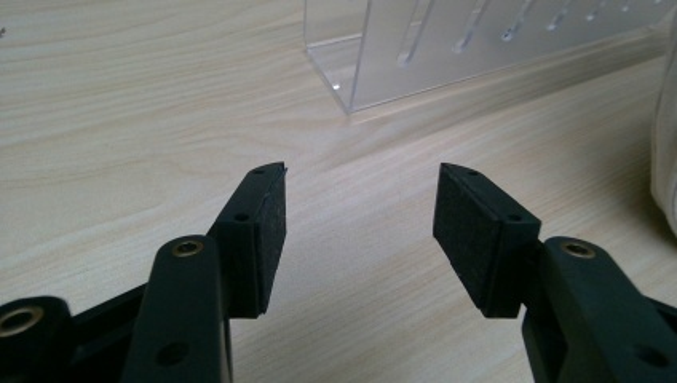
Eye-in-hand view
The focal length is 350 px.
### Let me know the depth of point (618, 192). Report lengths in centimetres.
19.5cm

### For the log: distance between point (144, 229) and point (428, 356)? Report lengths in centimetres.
13.2cm

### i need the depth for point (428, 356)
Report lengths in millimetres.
138mm

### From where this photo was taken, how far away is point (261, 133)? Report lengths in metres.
0.189m

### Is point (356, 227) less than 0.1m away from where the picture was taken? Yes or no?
No

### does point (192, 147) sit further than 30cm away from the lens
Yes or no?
No

